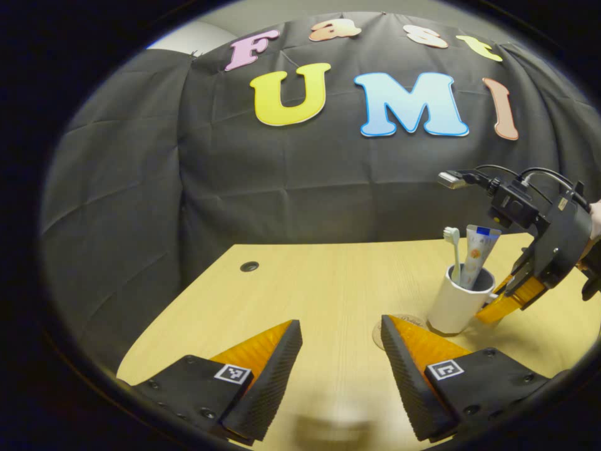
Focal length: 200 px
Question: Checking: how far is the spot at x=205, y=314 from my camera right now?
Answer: approx. 406 millimetres

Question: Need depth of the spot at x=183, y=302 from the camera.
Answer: approx. 458 millimetres

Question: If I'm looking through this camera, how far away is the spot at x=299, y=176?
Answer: approx. 779 millimetres

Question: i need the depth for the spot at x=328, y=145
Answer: approx. 712 millimetres

